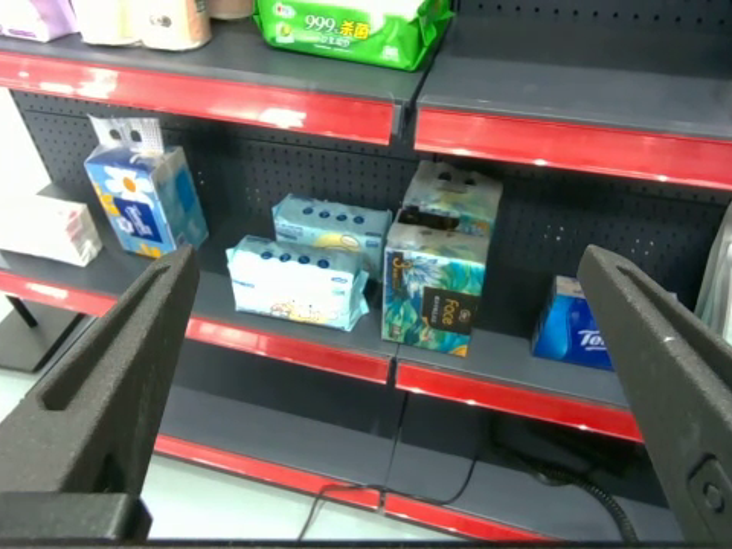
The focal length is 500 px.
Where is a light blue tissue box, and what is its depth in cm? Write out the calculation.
Position in the image: (299, 282)
Edges: (229, 269), (361, 293)
Apparent size = sqrt((361 - 229)**2 + (293 - 269)**2) = 134 px
Physical size ~ 19.8 cm
Depth = focal length * physical size / apparent size = 500 * 19.8 / 134 = 73.9 cm
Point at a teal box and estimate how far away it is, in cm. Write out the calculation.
Position in the image: (139, 180)
Edges: (106, 211), (193, 183)
Apparent size = sqrt((193 - 106)**2 + (211 - 183)**2) = 91 px
Physical size ~ 15.0 cm
Depth = focal length * physical size / apparent size = 500 * 15.0 / 91 = 82.4 cm
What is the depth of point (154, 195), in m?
0.778
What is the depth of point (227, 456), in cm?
98.9
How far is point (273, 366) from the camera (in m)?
1.148
